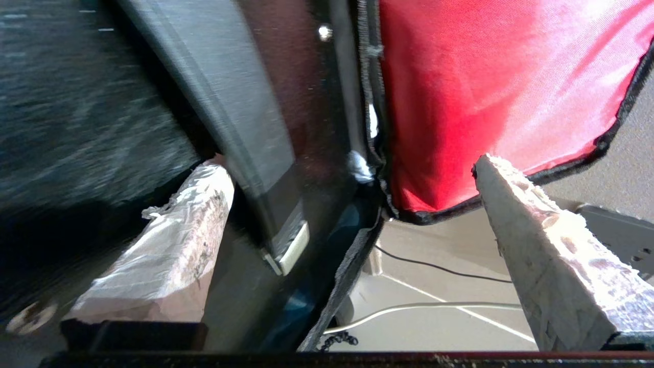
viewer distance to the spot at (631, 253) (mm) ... 330
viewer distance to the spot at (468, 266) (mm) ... 489
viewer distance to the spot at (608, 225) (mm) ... 319
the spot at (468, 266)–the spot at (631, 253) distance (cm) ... 19.4
